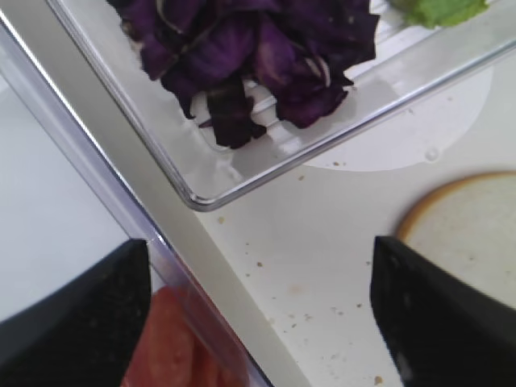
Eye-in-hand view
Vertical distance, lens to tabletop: 17.9 centimeters
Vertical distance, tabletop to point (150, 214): 1.9 centimeters
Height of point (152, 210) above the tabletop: 1.7 centimeters
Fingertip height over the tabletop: 7.6 centimeters
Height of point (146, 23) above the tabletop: 2.6 centimeters
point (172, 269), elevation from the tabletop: 1.8 centimeters
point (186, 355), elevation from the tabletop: 4.5 centimeters
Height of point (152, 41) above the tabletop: 2.6 centimeters
